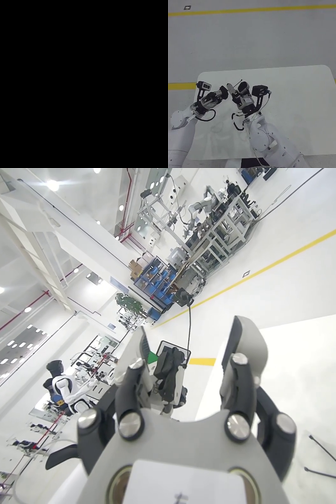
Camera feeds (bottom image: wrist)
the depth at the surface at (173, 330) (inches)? The depth is 139.8 inches.
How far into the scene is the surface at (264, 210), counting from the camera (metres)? It's about 3.093 metres away.
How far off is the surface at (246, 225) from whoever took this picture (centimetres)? The depth is 310.6 centimetres.
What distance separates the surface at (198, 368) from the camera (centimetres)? Roughly 183.7 centimetres.
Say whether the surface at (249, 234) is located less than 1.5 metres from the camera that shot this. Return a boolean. false
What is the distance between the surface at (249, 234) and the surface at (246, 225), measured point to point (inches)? Straight line: 9.4 inches.
